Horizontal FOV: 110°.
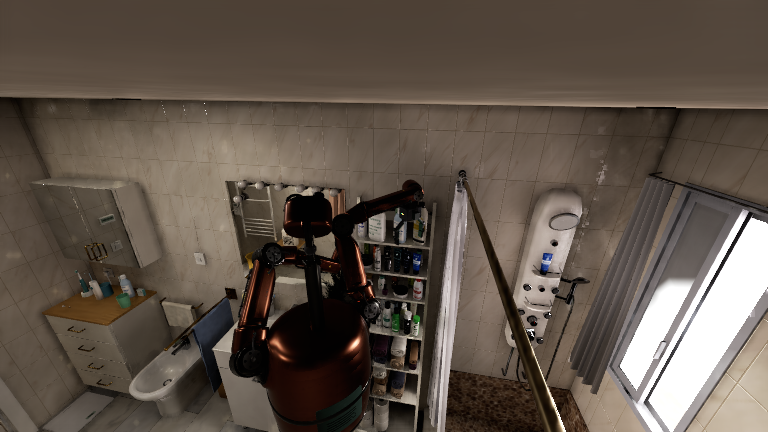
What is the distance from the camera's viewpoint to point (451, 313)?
1569 mm

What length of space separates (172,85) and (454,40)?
16.6 centimetres

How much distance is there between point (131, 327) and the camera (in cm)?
215.1

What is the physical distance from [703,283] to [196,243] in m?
2.825

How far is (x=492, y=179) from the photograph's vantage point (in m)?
1.488

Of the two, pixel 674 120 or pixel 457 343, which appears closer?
pixel 674 120

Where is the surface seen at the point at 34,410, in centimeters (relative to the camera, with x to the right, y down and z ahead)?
(-265.7, 147.9, 208.0)

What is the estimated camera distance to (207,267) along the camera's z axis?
2113 mm

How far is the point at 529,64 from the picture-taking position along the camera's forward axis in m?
0.053

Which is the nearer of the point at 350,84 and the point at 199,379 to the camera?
the point at 350,84

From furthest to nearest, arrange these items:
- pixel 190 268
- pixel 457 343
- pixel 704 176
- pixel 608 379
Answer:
pixel 190 268 → pixel 457 343 → pixel 608 379 → pixel 704 176

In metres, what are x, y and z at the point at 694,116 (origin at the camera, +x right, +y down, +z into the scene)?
(1.316, -0.422, 1.160)

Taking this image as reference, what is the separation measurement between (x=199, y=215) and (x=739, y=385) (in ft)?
9.067

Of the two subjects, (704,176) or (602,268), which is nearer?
(704,176)

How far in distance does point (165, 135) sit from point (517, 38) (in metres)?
2.282

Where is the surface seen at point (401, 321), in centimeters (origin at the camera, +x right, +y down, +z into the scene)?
(10.5, 63.3, 164.1)

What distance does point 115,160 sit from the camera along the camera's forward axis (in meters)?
1.896

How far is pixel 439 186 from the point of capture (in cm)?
155.4

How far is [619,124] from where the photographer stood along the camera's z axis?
4.235 feet

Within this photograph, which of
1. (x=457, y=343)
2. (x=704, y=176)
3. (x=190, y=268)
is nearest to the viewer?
(x=704, y=176)

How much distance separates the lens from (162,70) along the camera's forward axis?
0.073 metres

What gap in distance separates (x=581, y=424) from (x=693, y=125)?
71.20 inches

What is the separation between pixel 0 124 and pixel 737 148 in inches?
153.74
